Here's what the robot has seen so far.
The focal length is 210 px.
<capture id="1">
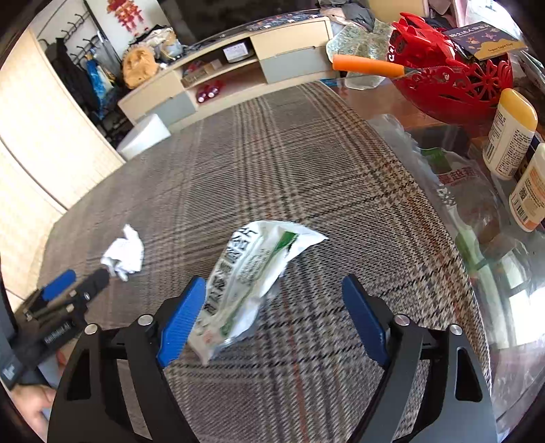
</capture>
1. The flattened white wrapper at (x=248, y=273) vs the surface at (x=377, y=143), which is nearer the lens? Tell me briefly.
I'd say the flattened white wrapper at (x=248, y=273).
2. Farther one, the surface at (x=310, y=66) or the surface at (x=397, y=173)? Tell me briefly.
The surface at (x=310, y=66) is more distant.
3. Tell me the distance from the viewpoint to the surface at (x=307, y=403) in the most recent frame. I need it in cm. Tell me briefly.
That's 9.7 cm.
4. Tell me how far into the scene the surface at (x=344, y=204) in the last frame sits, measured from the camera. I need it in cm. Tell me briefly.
Approximately 16.6 cm.
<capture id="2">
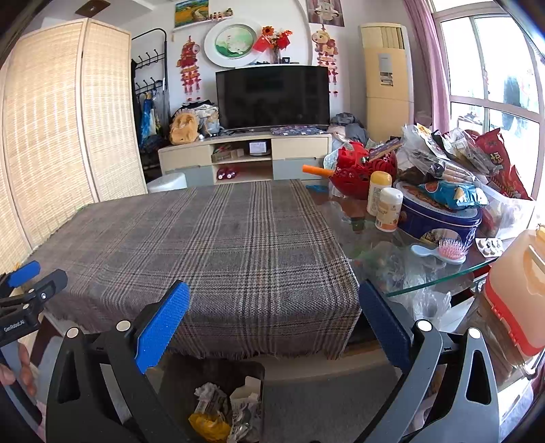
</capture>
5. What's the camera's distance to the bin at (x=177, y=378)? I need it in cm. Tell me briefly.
It's about 29.5 cm away.
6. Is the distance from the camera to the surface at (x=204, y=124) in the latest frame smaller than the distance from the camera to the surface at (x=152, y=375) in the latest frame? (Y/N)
N
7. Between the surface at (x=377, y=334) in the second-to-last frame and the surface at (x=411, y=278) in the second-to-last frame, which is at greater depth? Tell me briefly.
The surface at (x=411, y=278) in the second-to-last frame, I'd say.
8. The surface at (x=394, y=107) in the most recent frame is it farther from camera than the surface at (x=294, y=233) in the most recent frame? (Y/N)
Y
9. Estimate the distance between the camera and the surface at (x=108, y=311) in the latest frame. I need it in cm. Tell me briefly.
Looks like 25.7 cm.
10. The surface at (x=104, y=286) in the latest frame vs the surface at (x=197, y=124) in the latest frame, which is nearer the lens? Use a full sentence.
The nearer one is the surface at (x=104, y=286) in the latest frame.
